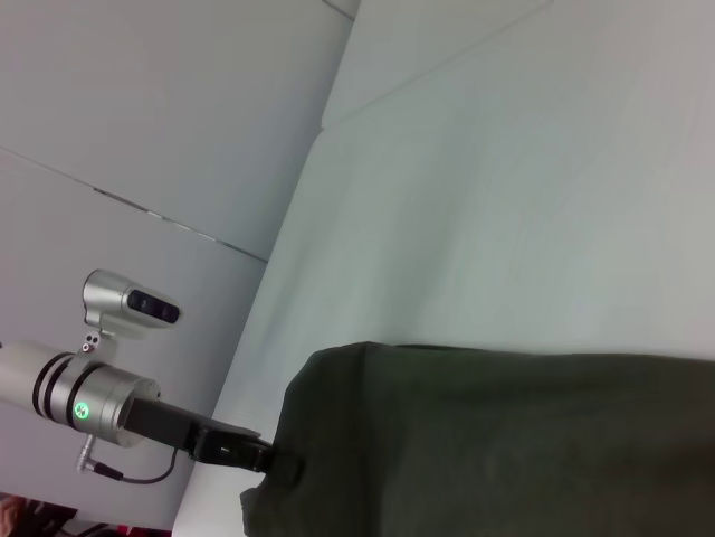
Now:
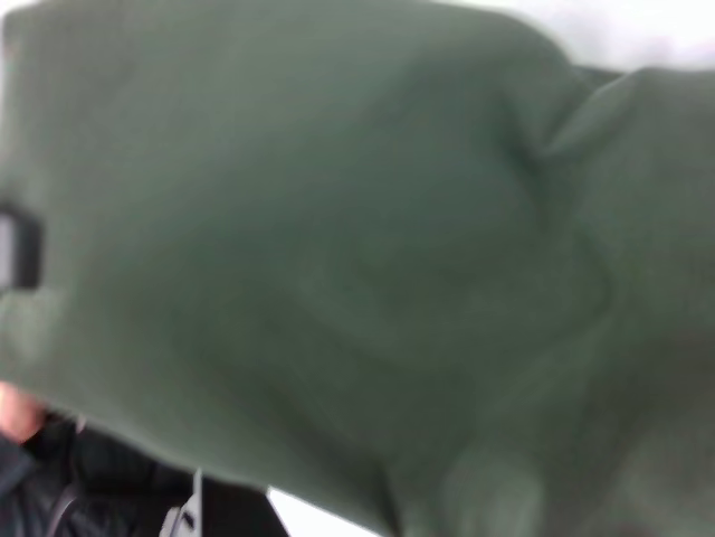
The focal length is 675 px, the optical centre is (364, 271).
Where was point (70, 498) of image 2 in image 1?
out of view
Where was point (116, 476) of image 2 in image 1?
out of view
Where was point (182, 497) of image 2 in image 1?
out of view
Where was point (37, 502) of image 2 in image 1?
out of view
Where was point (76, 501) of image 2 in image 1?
out of view
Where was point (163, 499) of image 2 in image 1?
out of view
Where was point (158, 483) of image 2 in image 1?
out of view
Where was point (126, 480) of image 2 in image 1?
out of view
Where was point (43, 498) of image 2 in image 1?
out of view
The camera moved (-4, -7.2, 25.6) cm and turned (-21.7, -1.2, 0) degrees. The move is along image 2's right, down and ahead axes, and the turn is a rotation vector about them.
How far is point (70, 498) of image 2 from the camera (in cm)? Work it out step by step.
Match in image 1: out of view, so can't triangulate
Depth: about 158.1 cm
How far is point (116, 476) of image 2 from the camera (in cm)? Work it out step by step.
Match in image 1: out of view, so can't triangulate
Depth: about 164.3 cm
